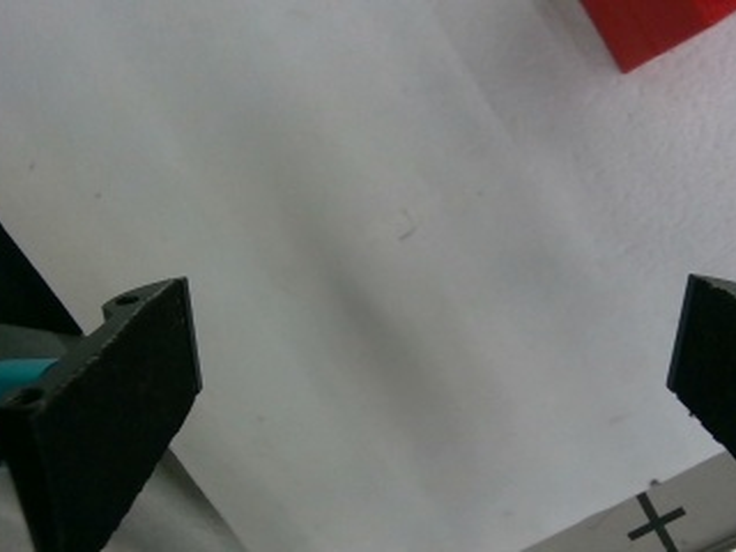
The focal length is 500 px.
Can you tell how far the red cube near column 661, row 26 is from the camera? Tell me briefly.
Looking through the camera, the red cube near column 661, row 26 is about 10.7 cm away.
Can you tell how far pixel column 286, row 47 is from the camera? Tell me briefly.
Looking through the camera, pixel column 286, row 47 is about 13.3 cm away.
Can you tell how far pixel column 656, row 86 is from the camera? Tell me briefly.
Looking through the camera, pixel column 656, row 86 is about 12.8 cm away.
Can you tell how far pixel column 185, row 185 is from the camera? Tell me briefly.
Looking through the camera, pixel column 185, row 185 is about 14.1 cm away.
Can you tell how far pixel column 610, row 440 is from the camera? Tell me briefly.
Looking through the camera, pixel column 610, row 440 is about 14.5 cm away.
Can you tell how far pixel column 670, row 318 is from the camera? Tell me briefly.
Looking through the camera, pixel column 670, row 318 is about 13.8 cm away.
